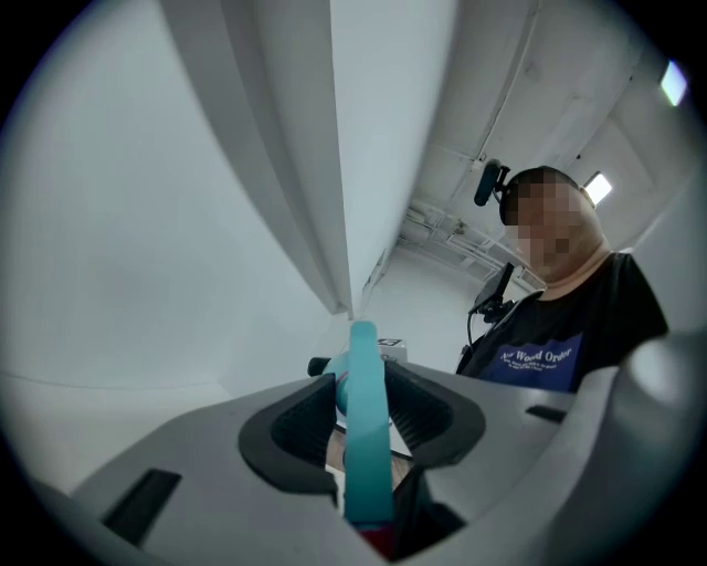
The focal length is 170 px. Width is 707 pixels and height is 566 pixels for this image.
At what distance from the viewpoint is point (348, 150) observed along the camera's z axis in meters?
0.29

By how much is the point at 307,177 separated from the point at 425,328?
2444mm

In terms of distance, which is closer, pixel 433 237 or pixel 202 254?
pixel 202 254

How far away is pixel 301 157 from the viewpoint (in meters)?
0.33

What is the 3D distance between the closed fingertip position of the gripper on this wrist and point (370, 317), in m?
2.29

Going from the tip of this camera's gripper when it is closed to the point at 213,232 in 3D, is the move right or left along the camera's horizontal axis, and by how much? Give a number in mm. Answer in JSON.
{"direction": "left", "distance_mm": 295}

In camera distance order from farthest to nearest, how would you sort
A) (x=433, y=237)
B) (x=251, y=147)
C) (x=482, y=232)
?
(x=433, y=237) → (x=482, y=232) → (x=251, y=147)

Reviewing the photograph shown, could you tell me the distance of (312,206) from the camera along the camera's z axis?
484mm

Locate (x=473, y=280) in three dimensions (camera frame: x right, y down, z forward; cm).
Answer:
(204.9, -1.8, 260.1)

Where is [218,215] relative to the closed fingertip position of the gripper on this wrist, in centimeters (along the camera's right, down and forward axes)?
(-27.9, -18.3, 14.7)

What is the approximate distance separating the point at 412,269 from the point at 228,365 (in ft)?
8.61

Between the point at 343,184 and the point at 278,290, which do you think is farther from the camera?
the point at 278,290

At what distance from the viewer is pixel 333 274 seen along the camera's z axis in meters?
0.99

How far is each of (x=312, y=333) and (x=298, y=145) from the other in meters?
1.24

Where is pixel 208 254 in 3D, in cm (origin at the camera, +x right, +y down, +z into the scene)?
(-30.9, -5.5, 27.6)

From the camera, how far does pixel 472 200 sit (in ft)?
5.57

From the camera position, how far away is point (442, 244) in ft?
8.09

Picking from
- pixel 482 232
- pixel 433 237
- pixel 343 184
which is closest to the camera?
pixel 343 184

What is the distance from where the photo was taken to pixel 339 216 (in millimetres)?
454

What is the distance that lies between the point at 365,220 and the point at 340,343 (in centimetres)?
189.4

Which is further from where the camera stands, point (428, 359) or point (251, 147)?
point (428, 359)

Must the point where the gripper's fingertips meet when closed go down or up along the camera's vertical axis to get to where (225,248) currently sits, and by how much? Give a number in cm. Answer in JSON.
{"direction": "up", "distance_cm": 12.7}

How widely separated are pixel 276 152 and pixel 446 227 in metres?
2.31

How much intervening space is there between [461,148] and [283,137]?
171.1 cm

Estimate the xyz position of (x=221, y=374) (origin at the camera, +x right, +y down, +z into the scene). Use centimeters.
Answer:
(-49.1, 33.7, 45.9)

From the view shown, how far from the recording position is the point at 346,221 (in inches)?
18.52

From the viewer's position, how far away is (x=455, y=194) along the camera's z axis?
158.0 centimetres
